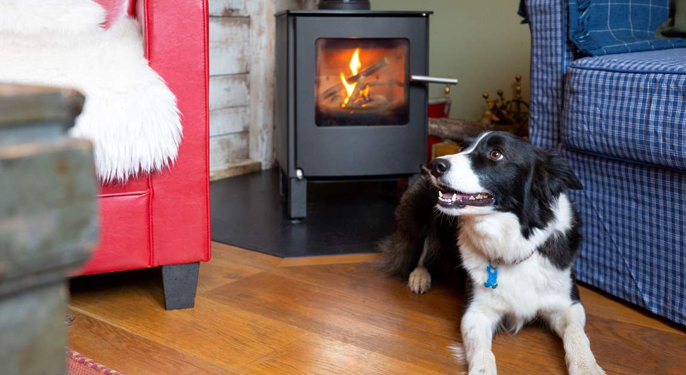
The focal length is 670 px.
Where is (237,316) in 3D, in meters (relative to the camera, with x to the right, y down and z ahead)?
(-0.27, 0.33, 1.71)

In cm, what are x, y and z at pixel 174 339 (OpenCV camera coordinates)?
(-39, 35, 155)

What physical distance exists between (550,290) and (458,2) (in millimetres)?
2108

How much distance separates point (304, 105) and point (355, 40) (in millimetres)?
312

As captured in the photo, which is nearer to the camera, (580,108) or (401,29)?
(580,108)

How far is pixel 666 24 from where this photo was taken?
2121 millimetres

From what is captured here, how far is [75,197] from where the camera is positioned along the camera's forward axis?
0.36m

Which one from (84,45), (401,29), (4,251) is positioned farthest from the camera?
(401,29)

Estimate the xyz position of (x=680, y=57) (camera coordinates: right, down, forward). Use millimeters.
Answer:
(853, -328, 1706)

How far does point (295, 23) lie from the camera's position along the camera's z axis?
2441mm

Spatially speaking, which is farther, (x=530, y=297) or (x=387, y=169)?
(x=387, y=169)

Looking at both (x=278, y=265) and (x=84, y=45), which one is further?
(x=278, y=265)

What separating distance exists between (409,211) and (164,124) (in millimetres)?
824

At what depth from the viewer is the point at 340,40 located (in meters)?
2.51

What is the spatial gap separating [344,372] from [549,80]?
105 centimetres

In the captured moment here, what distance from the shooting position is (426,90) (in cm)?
256

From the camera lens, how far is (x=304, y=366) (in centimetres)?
144

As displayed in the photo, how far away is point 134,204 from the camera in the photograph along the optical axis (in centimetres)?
158

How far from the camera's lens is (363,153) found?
2.56 metres

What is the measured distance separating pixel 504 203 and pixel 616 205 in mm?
473

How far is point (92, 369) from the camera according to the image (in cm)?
134

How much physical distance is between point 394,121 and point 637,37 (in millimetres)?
921

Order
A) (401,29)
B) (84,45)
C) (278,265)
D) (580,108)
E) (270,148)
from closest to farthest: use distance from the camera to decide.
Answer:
(84,45), (580,108), (278,265), (401,29), (270,148)
